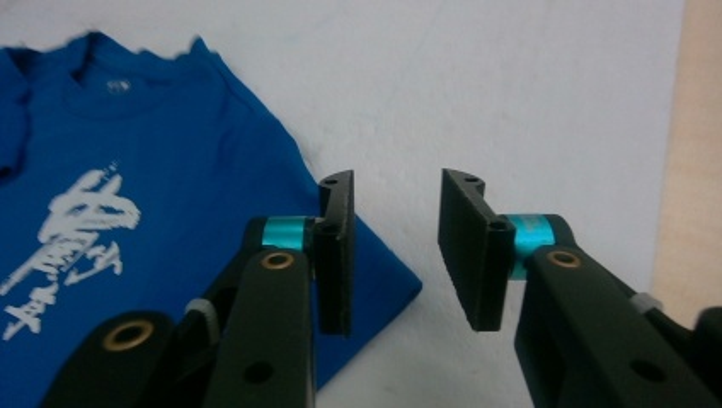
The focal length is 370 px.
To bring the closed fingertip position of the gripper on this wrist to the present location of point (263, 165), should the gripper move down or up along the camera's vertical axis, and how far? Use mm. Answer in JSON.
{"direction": "up", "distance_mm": 27}

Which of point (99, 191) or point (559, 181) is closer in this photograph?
point (559, 181)

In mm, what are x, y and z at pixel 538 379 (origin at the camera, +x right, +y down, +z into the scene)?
(33, 32, 67)

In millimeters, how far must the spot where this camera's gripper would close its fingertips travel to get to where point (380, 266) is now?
34

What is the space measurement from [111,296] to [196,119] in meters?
0.100

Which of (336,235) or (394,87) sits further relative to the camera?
(394,87)

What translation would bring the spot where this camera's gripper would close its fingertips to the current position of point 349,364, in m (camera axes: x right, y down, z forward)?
(-0.012, 0.048, 0.017)

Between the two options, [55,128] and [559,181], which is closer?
[559,181]

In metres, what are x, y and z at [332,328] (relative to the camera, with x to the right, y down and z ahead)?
(-0.006, 0.030, 0.088)

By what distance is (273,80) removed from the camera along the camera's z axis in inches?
8.90

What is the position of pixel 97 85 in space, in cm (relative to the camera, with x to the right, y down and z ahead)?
(-18.3, -8.3, 25.6)

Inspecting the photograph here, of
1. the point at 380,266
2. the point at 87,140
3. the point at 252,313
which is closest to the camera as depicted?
the point at 252,313

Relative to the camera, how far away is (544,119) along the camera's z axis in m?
0.166

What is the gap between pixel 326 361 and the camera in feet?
0.425

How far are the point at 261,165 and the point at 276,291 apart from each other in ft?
0.407

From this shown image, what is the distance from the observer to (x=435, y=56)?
207 mm

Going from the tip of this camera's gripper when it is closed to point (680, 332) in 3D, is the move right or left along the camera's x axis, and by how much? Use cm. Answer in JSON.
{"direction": "right", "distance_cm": 4.2}

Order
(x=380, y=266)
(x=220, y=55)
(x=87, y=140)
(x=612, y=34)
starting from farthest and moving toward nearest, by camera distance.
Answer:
(x=220, y=55) > (x=87, y=140) > (x=612, y=34) > (x=380, y=266)

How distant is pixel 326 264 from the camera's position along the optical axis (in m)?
0.081

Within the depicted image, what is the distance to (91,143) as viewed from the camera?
8.78 inches

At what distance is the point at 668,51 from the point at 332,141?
16.4 centimetres

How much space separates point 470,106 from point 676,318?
11.6cm

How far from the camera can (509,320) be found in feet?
0.413

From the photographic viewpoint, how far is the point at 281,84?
0.223 metres

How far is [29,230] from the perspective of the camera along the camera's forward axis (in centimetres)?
19.5

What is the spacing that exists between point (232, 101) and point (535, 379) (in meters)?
0.202

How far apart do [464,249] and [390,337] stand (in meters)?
0.054
